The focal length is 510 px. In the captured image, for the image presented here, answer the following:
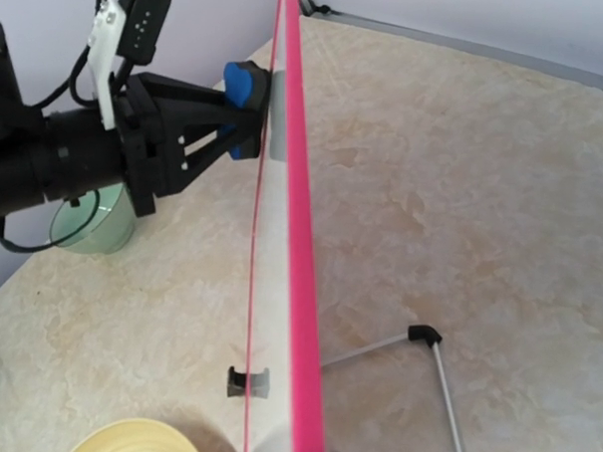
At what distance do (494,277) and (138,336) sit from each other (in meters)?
0.352

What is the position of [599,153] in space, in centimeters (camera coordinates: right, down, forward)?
(25.2, -6.1, 39.0)

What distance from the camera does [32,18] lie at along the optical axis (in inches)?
24.69

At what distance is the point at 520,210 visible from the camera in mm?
395

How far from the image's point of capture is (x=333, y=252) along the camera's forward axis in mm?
459

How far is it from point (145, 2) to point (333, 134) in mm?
319

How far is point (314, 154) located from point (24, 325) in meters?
0.439

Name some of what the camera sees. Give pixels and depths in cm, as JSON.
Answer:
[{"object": "eraser", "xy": [245, 93], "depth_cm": 34.5}]

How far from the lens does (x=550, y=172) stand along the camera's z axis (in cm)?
40.3

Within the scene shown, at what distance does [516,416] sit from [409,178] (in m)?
0.241

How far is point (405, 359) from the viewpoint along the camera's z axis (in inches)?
14.33

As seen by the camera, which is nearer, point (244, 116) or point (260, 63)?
point (244, 116)

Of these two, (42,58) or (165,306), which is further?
(42,58)

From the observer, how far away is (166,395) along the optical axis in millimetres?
441

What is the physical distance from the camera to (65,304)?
1.971 feet

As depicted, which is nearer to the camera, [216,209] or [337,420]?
[337,420]

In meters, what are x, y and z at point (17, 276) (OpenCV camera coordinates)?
(-0.428, 0.076, 0.703)

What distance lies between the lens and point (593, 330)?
31.2cm
